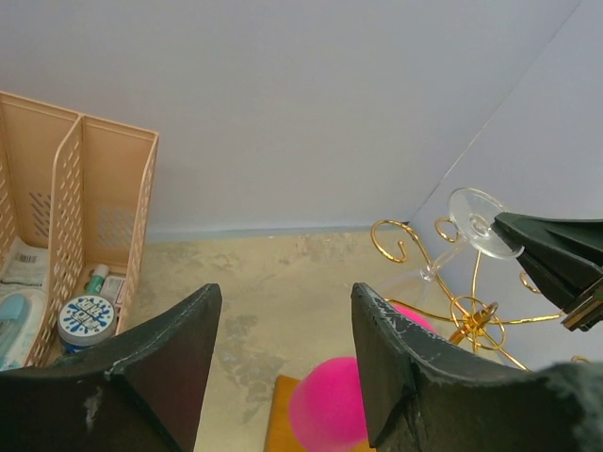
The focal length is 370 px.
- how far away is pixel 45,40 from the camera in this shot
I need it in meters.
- 0.408 m
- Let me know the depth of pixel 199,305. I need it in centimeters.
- 11.6 cm
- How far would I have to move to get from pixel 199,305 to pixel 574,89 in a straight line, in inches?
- 33.2 in
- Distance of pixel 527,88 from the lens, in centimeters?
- 76.2 cm
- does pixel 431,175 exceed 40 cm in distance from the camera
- Yes
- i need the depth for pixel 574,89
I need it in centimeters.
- 69.0 cm
